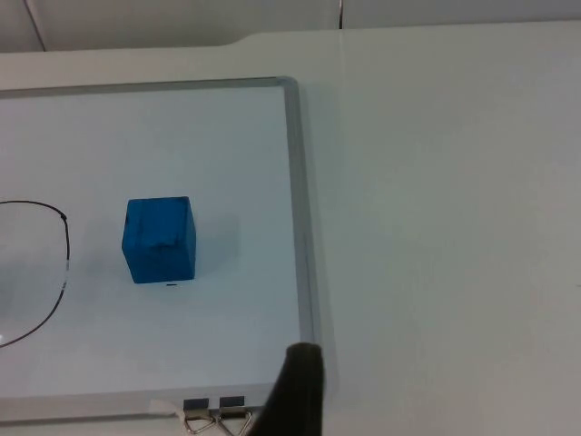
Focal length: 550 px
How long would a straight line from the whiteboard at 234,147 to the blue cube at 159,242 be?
17.7 centimeters
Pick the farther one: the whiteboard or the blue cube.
the whiteboard
